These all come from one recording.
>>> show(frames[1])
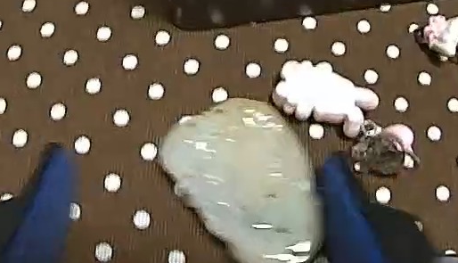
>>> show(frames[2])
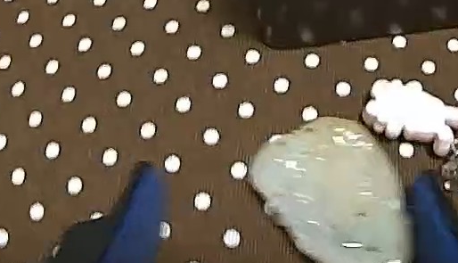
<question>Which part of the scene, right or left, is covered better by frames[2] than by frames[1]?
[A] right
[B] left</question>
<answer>[B] left</answer>
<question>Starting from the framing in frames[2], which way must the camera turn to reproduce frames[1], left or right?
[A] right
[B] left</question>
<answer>[A] right</answer>
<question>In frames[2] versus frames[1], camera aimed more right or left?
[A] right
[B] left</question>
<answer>[B] left</answer>
